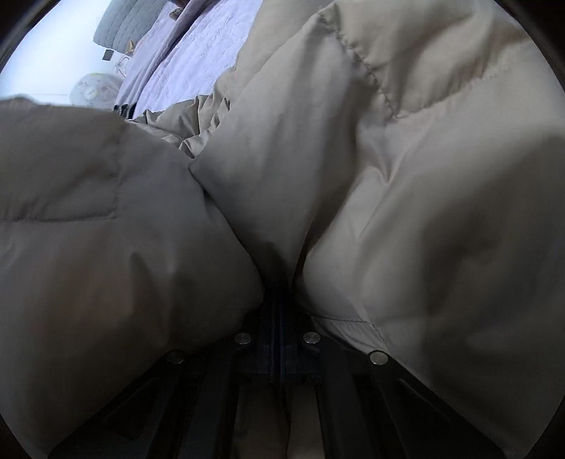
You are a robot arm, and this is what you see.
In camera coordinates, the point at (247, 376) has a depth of 6.0 cm.
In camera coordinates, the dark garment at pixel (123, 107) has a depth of 50.7 cm.
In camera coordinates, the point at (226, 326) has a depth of 8.1 cm.
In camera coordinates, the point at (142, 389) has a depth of 4.5 cm.
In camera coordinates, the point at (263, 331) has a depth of 7.9 cm.
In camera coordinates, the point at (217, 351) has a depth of 6.6 cm.
